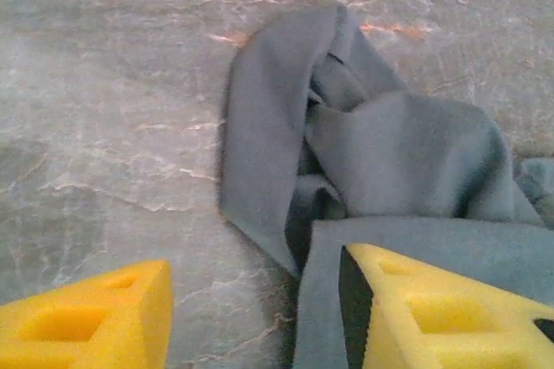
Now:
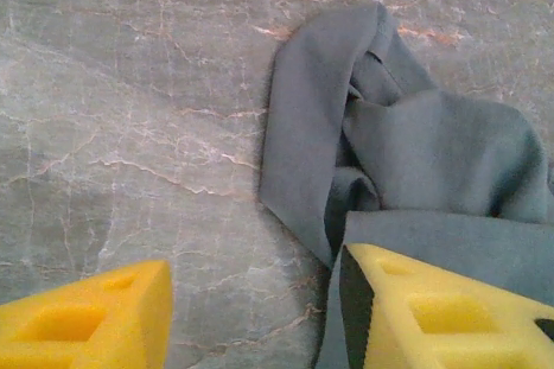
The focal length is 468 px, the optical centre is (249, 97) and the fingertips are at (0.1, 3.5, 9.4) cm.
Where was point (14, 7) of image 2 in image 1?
out of view
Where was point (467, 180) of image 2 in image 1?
[432, 183]
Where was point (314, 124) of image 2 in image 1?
[274, 133]
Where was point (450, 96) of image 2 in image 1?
[413, 97]
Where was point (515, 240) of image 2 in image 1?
[483, 239]
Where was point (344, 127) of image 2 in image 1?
[306, 134]
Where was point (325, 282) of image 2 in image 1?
[293, 291]
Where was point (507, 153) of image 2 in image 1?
[471, 153]
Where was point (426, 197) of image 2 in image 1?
[391, 202]
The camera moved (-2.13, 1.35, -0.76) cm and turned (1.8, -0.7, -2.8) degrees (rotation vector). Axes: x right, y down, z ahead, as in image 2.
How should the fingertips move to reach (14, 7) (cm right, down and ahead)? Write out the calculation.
In image 1: out of view, so can't triangulate
Depth ≈ 22.2 cm
Right of the camera = (x − centre x) × depth / focal length = (14 − 249) × 22.2 / 468 = -11.1 cm
Down from the camera = (y − centre y) × depth / focal length = (7 − 97) × 22.2 / 468 = -4.3 cm
Offset = (right, down, depth) − fingertips = (-11.1, -4.3, 22.2) − (0.1, 3.5, 9.4) = (-11.2, -7.8, 12.8) cm
Between the fingers? no
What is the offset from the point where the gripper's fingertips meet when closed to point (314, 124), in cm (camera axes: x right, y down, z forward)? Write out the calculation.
In image 1: (274, 133)
Lens distortion: small
Corrected for the turn = (274, 133) rotated by (-1.8, 0.7, 2.8) degrees = (278, 149)
Disparity in x = 278 − 314 = -36 px
Pixels from centre = 278 − 249 = 29 px
Depth = (focal length × move right − pixels from centre × move ahead) / disparity = (468 × (-2.13) − 29 × (-0.76)) / (-36) = (-996.84 − (-22.04)) / (-36) = -974.8 / (-36) = 27.1 cm
Right of the camera = (x − centre x) × depth / focal length = (314 − 249) × 27.1 / 468 = 3.8 cm
Down from the camera = (y − centre y) × depth / focal length = (124 − 97) × 27.1 / 468 = 1.6 cm
Offset = (right, down, depth) − fingertips = (3.8, 1.6, 27.1) − (0.1, 3.5, 9.4) = (3.7, -1.9, 17.7) cm
Between the fingers? no
